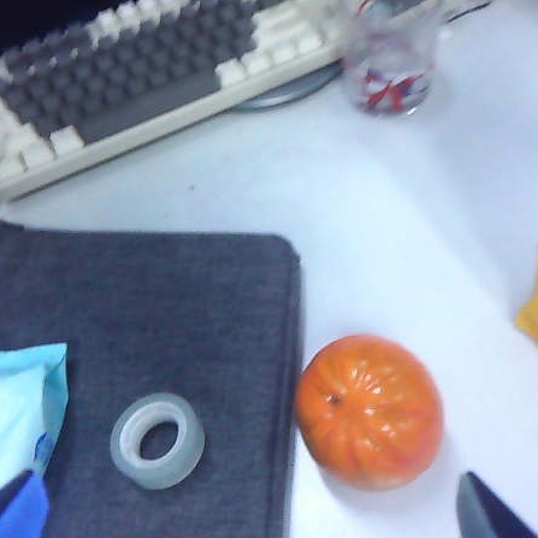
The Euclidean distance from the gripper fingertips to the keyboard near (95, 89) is 43 cm.
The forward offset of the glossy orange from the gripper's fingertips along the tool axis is 13 cm.
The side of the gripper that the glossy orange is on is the right.
